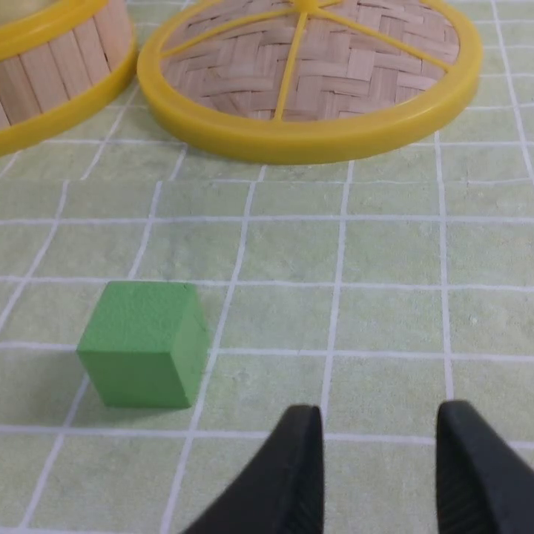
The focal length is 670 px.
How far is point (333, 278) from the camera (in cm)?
30.5
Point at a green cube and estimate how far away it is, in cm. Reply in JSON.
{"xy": [146, 340], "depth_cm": 23.8}
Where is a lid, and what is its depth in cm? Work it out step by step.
Position in the image: (307, 81)
Endpoints: (140, 82), (478, 82)
Size in the image = 478 - 140 = 338 px
Real size: about 20.7 cm
Depth = focal length * real size / size in the image = 670 * 20.7 / 338 = 41.0 cm
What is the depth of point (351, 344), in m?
0.28
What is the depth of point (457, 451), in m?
0.10
